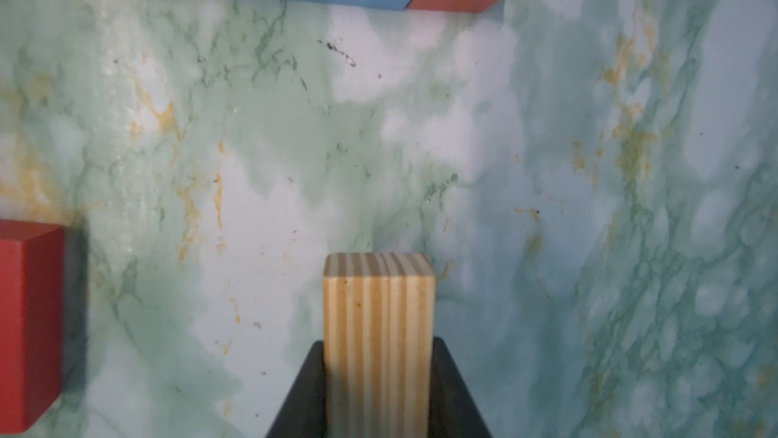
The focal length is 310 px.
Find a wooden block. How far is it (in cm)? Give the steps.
Pixel: (378, 287)
Edge pixels: (324, 359), (430, 359)
Apparent size = 430 - 324 = 106 px
True size ~ 2.8 cm
Distance from the camera = focal length * true size / apparent size = 310 * 2.8 / 106 = 8.2 cm
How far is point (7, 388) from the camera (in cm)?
9.5
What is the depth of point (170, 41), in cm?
10.1
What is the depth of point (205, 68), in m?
0.104
